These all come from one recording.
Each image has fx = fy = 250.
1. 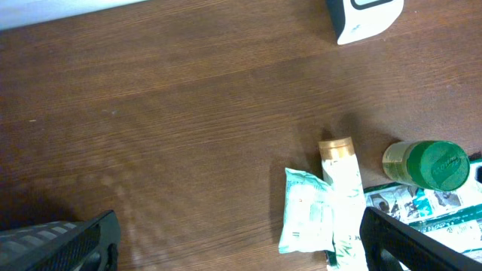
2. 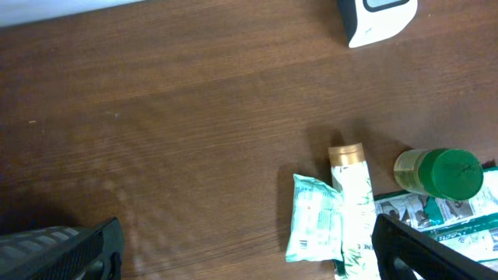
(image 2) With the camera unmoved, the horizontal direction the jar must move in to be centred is left.
